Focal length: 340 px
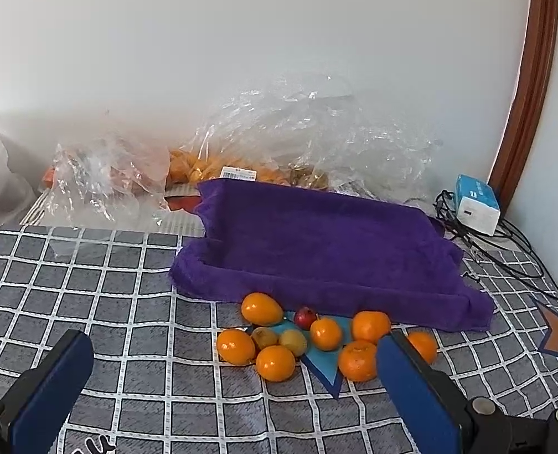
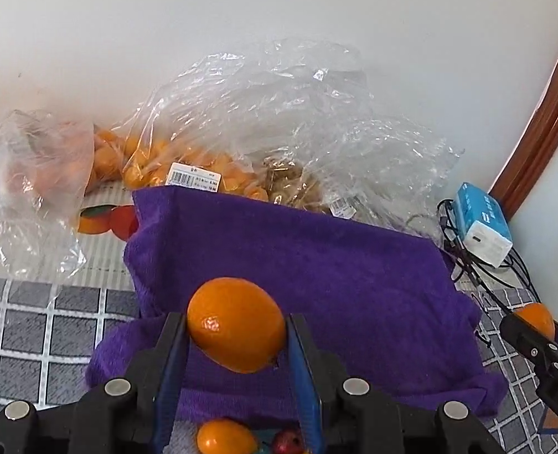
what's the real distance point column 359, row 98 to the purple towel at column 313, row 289 Roughly 0.257 meters in a straight line.
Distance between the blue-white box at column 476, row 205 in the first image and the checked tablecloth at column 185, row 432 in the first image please About 0.602 meters.
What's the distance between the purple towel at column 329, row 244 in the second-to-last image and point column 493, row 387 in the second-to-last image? It's about 0.286 meters.
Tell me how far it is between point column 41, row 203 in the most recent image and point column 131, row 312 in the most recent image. Roughly 0.126 meters.
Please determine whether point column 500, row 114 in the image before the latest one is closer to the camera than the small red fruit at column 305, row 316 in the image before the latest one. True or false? False.
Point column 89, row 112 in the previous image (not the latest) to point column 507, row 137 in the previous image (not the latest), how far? Estimated: 0.903 meters.
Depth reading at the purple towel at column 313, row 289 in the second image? It's roughly 0.330 meters from the lens.
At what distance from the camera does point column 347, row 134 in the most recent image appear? It's 0.421 meters away.
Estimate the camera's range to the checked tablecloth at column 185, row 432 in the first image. Roughly 0.221 meters from the viewpoint.
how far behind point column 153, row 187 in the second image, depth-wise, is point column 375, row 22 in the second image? About 0.060 meters further away.
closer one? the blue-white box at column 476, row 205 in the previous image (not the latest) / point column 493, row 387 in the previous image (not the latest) That's point column 493, row 387 in the previous image (not the latest).
